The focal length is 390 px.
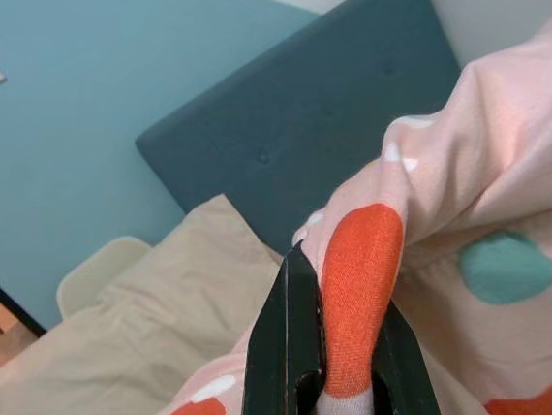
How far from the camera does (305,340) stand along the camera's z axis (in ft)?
0.227

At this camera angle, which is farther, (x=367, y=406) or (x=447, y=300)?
(x=447, y=300)

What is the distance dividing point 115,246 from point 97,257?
0.157ft

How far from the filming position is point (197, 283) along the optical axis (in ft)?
2.756

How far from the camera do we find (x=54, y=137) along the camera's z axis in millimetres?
894

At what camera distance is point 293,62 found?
95.1 cm

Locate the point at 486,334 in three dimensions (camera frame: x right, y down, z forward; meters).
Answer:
(0.061, 0.037, 0.112)

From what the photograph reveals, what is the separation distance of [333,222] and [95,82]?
96.2 centimetres

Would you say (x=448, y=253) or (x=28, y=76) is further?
(x=28, y=76)

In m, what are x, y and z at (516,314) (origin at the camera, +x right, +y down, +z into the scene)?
(0.069, 0.031, 0.110)

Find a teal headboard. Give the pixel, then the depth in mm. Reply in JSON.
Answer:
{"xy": [297, 108], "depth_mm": 975}

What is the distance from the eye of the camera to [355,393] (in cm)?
6.4

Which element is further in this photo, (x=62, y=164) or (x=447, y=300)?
(x=62, y=164)

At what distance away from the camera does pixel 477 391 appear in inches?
4.17

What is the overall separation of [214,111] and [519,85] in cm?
85.0

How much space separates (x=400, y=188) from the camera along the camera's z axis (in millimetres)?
87

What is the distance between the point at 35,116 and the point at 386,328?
1.003 m

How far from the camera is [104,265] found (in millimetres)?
947
